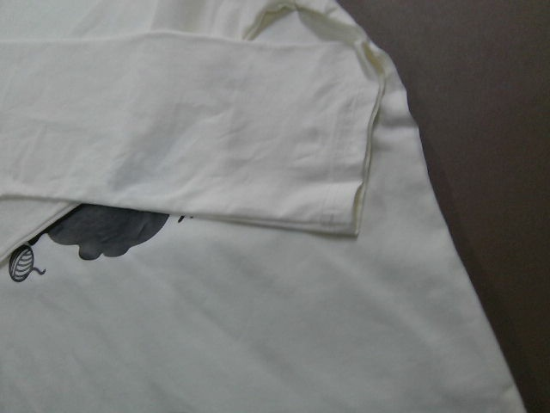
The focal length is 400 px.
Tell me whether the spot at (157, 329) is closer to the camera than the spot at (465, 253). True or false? false
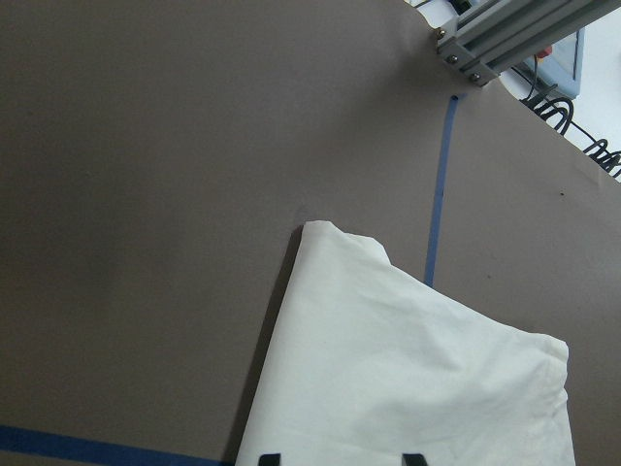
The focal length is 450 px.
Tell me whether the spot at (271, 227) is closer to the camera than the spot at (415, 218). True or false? true
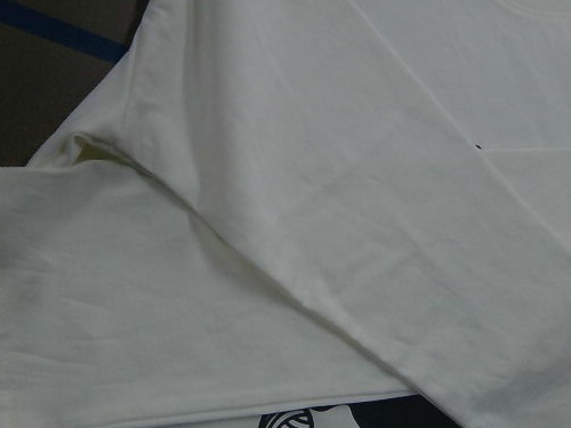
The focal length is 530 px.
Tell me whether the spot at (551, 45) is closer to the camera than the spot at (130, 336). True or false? false
